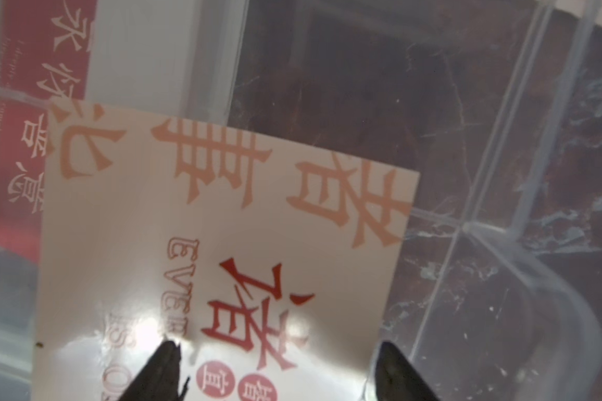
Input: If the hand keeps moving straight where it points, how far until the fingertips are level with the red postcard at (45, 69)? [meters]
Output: 0.11 meters
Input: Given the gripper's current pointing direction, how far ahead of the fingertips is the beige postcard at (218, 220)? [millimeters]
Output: 16 millimeters
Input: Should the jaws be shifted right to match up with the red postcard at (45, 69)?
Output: no
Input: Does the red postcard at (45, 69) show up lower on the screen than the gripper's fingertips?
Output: no
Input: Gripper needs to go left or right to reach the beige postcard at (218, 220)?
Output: left
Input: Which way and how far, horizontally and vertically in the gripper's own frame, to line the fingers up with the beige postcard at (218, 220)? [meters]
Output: 0.02 meters left; 0.03 meters up
